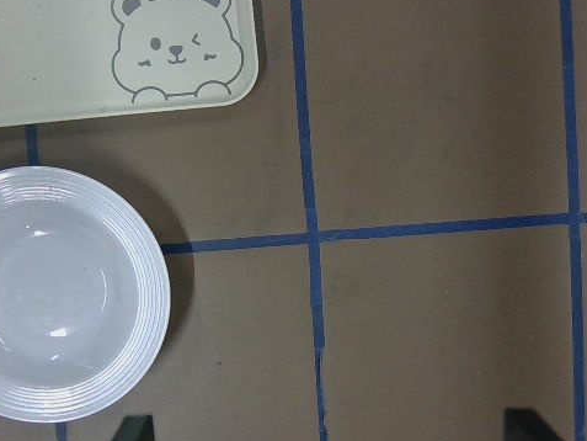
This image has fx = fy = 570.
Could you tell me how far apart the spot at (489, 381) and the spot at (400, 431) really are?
It comes to 3.8 inches.

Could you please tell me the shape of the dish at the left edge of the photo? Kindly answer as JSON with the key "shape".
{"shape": "round"}

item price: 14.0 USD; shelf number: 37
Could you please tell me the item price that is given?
The item price is 14.0 USD.

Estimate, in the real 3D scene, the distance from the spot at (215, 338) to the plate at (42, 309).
Roughly 6.3 inches.

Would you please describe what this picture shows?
A white dish and part of a pale tray with a cartoon bear drawing rest on a brown surface marked with a grid of blue lines.

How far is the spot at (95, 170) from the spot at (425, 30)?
Looks like 12.6 inches.

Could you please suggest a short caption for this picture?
Tableware on a taped grid

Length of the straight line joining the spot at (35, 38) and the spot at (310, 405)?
16.3 inches

